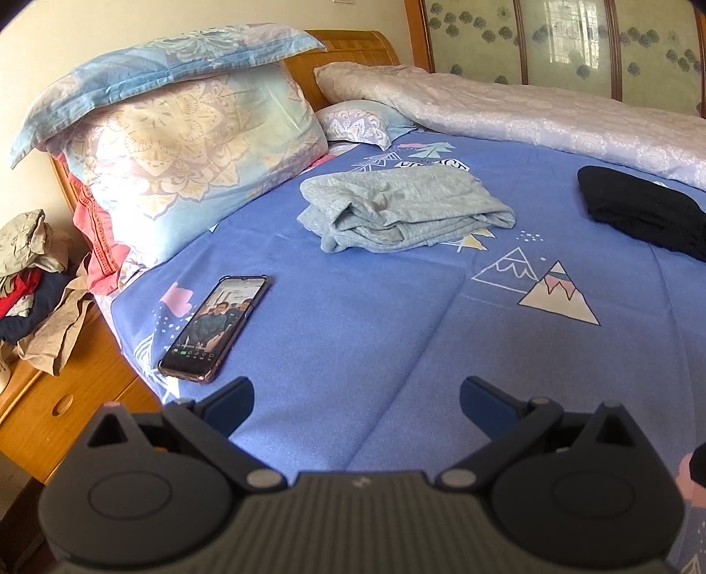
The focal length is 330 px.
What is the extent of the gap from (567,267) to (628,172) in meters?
0.506

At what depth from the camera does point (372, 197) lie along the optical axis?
1.379 ft

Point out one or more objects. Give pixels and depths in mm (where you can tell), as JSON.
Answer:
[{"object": "stacked pillows", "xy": [185, 133], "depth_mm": 464}, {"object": "phone", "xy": [215, 328], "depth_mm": 312}, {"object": "wooden nightstand", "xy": [58, 398]}]

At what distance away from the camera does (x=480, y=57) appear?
1.533 m

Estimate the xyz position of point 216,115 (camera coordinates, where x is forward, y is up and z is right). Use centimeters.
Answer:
(50.4, 35.1, -27.3)

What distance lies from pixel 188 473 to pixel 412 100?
40.78 inches

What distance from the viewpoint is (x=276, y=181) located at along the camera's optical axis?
633 mm

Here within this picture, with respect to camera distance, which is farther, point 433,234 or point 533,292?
point 433,234

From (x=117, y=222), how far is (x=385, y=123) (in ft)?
2.264

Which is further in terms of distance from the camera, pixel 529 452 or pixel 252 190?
pixel 252 190

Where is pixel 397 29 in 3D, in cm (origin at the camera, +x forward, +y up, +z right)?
(147.8, 165.9, 21.9)

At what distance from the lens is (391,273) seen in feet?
1.155

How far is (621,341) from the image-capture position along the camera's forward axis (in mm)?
226

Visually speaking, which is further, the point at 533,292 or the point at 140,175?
the point at 140,175

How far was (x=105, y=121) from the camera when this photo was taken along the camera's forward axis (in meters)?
0.352

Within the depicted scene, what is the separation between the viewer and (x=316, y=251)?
0.414 metres

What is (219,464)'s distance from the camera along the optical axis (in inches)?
2.41

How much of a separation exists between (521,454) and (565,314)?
252 mm
